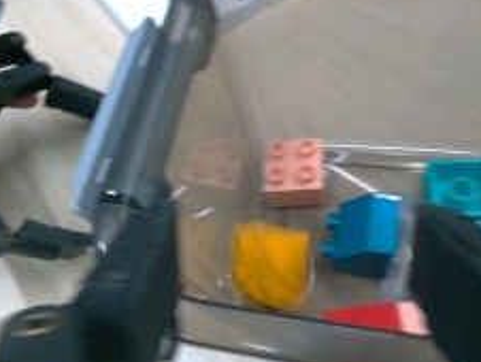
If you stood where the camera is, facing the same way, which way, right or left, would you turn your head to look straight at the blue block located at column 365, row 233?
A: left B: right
B: right

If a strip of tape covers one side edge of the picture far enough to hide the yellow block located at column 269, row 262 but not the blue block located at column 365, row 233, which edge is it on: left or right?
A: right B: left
B: left

